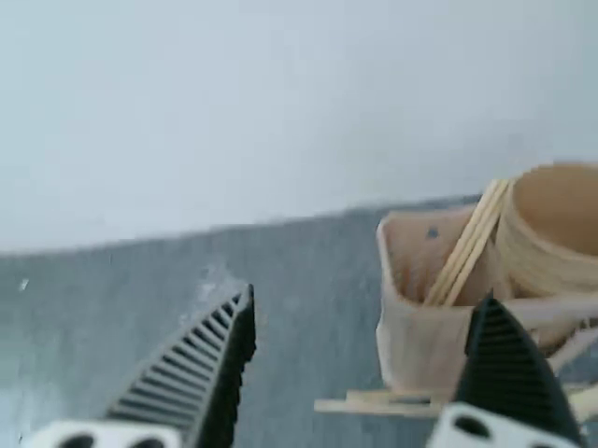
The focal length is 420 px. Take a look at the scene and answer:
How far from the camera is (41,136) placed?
41.0 centimetres

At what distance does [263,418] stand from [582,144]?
0.411 meters

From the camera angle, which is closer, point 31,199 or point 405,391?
point 405,391

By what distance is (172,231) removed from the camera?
0.470 metres

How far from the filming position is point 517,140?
1.407ft

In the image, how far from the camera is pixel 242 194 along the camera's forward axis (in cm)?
47.6

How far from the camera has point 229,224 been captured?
0.467 meters

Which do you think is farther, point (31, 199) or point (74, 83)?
point (31, 199)

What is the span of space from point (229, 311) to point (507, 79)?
361 mm

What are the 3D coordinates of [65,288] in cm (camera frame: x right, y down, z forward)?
(-24.4, 6.4, 44.4)

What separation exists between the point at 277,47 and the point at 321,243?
189 millimetres

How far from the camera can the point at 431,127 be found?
16.31 inches

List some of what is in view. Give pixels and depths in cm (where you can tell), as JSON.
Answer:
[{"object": "basket", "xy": [424, 323]}, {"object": "cups", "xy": [550, 232]}, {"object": "pale wall", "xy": [280, 113], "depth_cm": 39.7}]

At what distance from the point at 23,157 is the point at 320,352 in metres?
0.356

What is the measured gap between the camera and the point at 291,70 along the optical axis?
1.180 ft

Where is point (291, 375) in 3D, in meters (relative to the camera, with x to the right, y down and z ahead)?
(-0.006, 0.125, 0.357)

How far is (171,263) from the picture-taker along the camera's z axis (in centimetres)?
44.3
